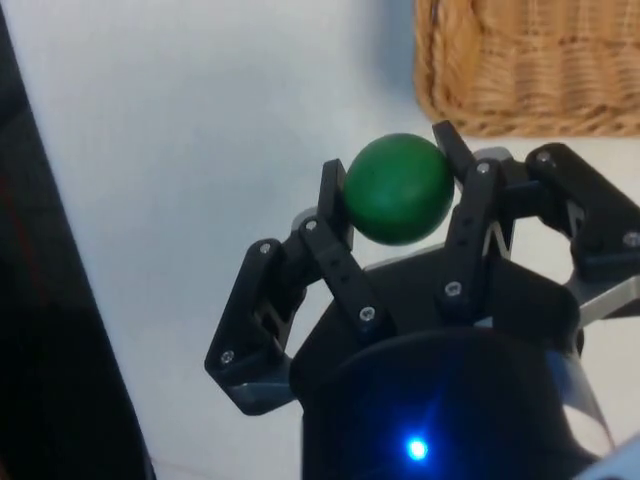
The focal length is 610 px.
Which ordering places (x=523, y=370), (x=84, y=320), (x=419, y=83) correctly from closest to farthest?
(x=523, y=370)
(x=419, y=83)
(x=84, y=320)

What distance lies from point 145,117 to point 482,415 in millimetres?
337

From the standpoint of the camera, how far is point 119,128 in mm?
395

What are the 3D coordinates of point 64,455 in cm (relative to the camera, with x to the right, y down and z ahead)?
(-57.1, 45.4, 136.0)

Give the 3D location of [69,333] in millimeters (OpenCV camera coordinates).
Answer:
(-635, 208, 1540)

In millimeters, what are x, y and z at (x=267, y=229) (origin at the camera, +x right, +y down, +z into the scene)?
(-39, -15, 436)

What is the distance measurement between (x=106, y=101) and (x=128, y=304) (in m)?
0.173

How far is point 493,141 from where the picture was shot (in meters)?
0.384

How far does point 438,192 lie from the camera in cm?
19.7

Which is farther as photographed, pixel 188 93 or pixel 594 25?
pixel 188 93

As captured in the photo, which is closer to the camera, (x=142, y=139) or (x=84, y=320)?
(x=142, y=139)

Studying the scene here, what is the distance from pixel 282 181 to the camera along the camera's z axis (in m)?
0.411

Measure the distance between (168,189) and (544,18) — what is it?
257 millimetres

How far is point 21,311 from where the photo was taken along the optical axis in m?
1.581

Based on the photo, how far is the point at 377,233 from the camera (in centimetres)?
20.3

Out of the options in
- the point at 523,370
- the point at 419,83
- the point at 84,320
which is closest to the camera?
the point at 523,370

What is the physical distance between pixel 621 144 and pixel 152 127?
29.6cm

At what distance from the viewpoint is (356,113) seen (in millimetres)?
379

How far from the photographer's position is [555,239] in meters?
0.428

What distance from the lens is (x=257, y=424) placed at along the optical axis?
0.575 m

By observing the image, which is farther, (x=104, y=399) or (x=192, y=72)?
(x=104, y=399)

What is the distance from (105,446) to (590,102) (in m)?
1.328

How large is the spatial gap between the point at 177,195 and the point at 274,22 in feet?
0.456
